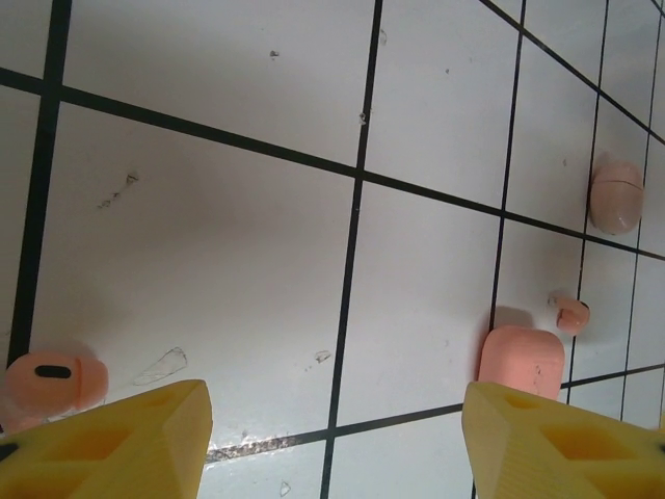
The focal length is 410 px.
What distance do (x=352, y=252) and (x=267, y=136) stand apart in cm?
5.3

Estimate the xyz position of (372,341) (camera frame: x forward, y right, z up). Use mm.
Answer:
(167, 17, -36)

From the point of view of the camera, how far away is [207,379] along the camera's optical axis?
127 millimetres

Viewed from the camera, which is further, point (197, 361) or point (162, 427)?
point (197, 361)

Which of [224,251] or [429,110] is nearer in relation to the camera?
[224,251]

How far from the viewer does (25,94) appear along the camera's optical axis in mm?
98

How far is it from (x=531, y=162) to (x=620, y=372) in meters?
0.213

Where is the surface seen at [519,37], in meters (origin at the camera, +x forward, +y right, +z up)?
(0.218, 0.101, 0.114)

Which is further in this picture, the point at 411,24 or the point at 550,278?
the point at 550,278

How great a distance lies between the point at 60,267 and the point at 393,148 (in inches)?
4.87

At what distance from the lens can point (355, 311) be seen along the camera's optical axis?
161 millimetres

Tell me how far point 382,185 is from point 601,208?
188 millimetres

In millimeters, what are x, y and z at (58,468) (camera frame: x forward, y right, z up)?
(59, -39, -31)

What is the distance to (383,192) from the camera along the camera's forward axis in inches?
6.57

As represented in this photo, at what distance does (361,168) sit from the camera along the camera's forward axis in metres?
0.159

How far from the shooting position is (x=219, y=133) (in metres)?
0.126

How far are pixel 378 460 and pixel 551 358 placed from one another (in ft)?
0.353

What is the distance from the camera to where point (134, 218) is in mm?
113

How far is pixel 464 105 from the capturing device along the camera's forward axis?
7.66 inches

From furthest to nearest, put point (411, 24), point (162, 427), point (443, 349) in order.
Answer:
point (443, 349)
point (411, 24)
point (162, 427)

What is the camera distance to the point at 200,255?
0.124 m

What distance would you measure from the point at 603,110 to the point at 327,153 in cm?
24.1

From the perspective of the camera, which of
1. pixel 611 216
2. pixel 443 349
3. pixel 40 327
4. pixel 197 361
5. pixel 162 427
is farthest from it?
pixel 611 216
